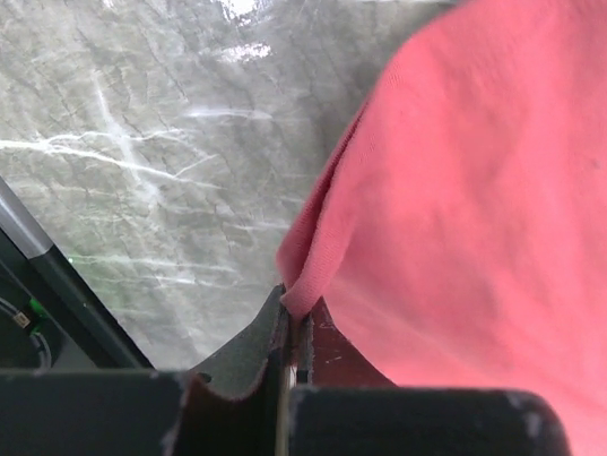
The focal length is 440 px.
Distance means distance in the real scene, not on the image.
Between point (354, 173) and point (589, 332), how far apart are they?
0.117 metres

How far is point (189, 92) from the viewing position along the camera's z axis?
14.1 centimetres

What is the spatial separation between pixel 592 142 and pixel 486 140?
32mm

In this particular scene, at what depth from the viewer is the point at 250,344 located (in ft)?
0.309

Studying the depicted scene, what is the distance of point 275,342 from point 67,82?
0.359 ft

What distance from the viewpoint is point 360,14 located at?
0.124 metres

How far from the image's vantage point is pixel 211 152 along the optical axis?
15.2 centimetres

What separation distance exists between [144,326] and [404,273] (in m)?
0.120

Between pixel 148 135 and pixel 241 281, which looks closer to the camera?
pixel 148 135

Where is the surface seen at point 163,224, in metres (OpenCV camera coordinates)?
(-0.053, -0.001, 0.170)

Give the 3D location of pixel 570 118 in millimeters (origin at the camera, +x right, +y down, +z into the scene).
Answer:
(81, -33, 131)

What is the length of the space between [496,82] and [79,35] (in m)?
0.124

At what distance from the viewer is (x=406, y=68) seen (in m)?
0.129

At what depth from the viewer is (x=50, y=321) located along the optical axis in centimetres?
19.1

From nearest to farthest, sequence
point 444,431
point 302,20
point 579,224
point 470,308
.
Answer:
point 444,431 → point 302,20 → point 579,224 → point 470,308

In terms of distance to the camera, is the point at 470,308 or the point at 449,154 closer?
the point at 449,154

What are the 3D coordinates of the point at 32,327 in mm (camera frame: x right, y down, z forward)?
(-113, 41, 185)

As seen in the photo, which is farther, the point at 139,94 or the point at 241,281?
the point at 241,281

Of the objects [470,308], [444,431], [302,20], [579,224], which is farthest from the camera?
[470,308]

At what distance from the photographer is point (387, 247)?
0.521ft

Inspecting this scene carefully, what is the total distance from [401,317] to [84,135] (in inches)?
5.26

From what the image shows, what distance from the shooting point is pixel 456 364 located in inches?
7.31

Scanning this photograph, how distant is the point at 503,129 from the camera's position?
135mm
